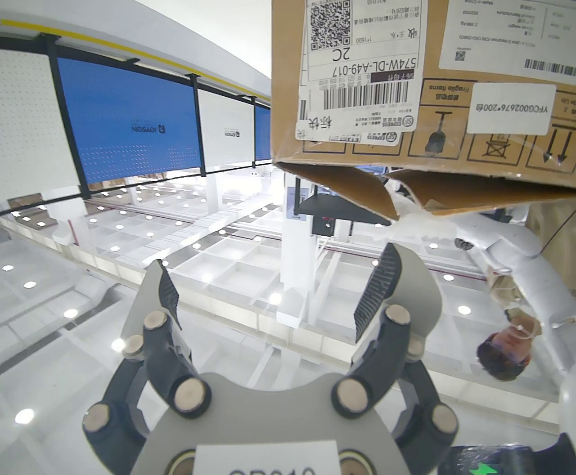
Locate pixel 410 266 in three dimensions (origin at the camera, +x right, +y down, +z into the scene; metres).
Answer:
(0.050, 0.013, 0.085)

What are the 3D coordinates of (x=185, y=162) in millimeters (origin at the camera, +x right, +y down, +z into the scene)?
(-1063, -786, 2274)

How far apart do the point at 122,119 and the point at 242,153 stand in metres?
1.60

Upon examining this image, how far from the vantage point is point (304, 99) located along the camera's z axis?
6.06 inches

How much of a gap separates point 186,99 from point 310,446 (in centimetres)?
262.2

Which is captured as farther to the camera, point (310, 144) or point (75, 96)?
point (75, 96)

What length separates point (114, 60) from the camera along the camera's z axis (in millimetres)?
1446

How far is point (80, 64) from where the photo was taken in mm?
1287

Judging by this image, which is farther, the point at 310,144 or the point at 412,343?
the point at 310,144

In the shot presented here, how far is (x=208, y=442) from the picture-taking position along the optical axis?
4.8 cm

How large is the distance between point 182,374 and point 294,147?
0.518 ft

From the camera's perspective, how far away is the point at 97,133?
1.53 m

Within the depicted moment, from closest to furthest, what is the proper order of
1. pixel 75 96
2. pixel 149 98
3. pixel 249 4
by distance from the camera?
1. pixel 249 4
2. pixel 75 96
3. pixel 149 98

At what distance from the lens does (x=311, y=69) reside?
0.14m

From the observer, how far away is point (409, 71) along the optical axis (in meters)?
0.13

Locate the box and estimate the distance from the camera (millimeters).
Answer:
(449,90), 128 millimeters

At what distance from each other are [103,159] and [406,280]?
2234mm

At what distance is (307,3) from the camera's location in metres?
0.13
